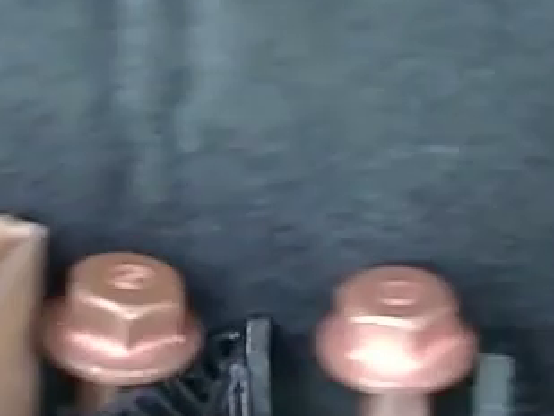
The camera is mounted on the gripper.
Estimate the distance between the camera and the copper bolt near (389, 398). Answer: Roughly 10 cm
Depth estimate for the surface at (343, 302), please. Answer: Roughly 10 cm
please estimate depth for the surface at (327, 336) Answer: Roughly 10 cm
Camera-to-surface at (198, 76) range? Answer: Roughly 9 cm
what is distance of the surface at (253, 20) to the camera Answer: Roughly 9 cm
